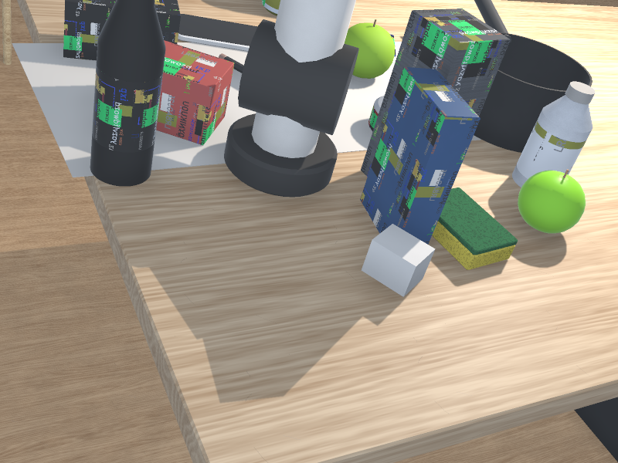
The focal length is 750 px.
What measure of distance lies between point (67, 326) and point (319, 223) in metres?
1.191

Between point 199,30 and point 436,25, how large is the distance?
0.429m

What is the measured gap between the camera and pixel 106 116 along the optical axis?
0.689 meters

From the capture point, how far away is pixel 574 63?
1035mm

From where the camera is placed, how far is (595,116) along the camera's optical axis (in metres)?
1.144

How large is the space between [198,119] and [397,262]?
279 millimetres

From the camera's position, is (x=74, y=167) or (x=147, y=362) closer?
(x=74, y=167)

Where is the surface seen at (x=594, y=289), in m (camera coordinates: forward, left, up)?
(0.779, -0.298, -0.061)

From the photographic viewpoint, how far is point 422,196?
70.6cm

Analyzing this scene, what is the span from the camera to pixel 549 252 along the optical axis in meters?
0.815

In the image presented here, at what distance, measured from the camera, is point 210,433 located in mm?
531

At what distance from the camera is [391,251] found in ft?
2.251

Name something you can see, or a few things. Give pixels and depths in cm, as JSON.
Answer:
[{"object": "phone", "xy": [215, 32], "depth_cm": 104.8}, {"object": "box", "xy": [419, 153], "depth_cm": 69.3}, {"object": "bottle", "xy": [557, 134], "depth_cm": 86.1}, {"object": "sponge", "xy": [472, 232], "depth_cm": 76.2}]

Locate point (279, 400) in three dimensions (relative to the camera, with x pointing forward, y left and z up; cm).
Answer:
(56.9, 2.3, -12.9)

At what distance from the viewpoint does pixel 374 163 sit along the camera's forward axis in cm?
77.8

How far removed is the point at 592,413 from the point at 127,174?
1.549 meters
